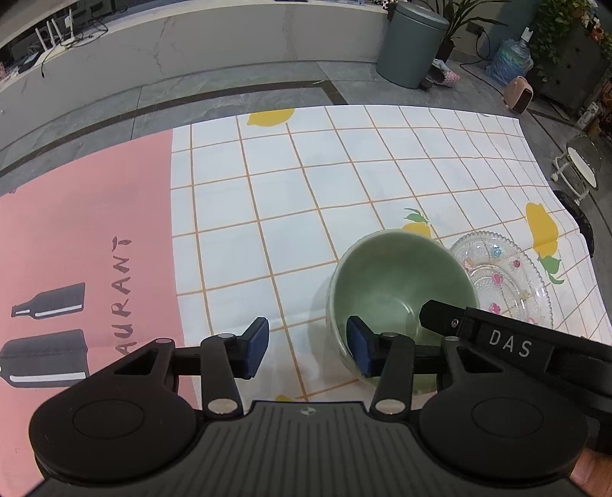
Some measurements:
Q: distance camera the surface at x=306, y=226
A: 0.228 m.
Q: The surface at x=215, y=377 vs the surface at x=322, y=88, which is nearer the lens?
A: The surface at x=215, y=377.
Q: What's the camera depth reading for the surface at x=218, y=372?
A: 0.075 m.
